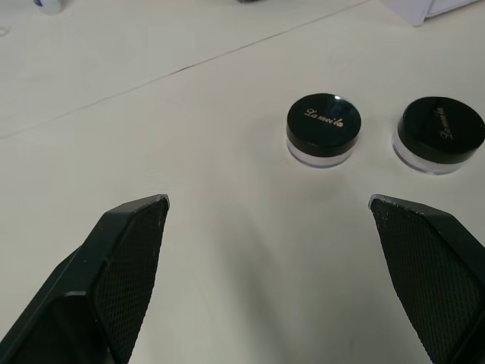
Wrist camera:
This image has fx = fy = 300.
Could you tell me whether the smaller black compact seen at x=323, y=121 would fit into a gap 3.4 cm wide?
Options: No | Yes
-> No
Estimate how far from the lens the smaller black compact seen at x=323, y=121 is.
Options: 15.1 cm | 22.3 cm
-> 22.3 cm
